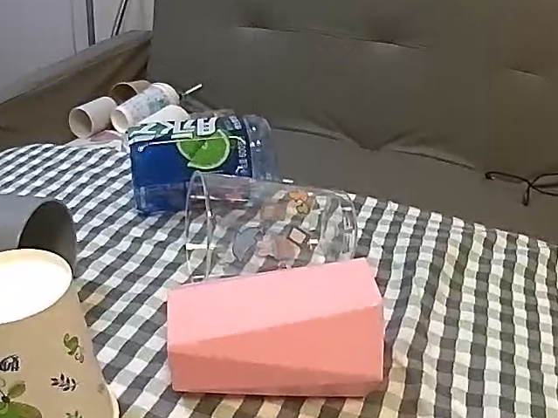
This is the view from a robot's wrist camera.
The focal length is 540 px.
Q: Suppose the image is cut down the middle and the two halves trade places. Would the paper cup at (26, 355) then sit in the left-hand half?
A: no
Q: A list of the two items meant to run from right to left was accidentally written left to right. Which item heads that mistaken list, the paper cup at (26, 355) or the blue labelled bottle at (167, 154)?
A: the paper cup
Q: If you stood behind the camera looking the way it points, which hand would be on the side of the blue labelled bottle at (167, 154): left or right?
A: left
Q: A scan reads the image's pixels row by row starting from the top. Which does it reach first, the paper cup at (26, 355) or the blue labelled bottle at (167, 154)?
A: the blue labelled bottle
